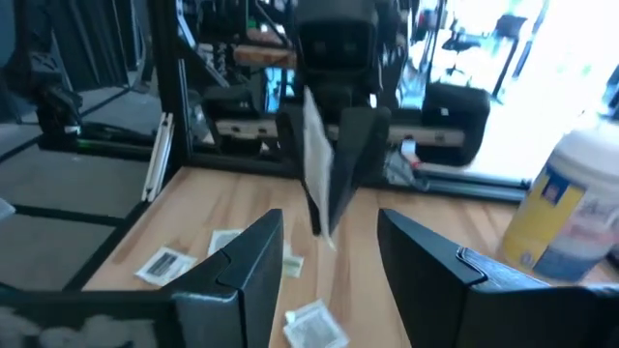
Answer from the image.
Current distance from fingertips to the thin white packet @ x=316, y=167? Give it in centimeters. Answer in JSON. Answer: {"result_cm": 5.9}
